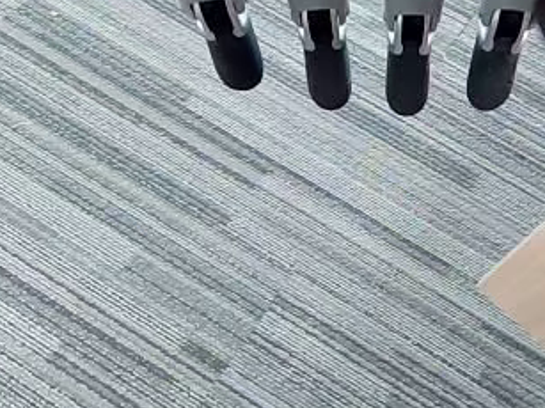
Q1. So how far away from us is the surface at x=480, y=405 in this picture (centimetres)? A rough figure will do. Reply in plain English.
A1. From where the picture was taken, the surface at x=480, y=405 is about 52 centimetres away.

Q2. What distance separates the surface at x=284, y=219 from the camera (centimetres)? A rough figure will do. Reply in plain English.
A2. In this image, the depth of the surface at x=284, y=219 is roughly 62 centimetres.

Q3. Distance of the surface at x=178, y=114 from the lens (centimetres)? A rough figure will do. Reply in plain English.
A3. From the lens, the surface at x=178, y=114 is about 68 centimetres away.

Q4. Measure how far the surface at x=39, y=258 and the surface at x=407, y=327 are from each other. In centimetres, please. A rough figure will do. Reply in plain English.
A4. The segment joining the surface at x=39, y=258 and the surface at x=407, y=327 has a length of 38 centimetres.

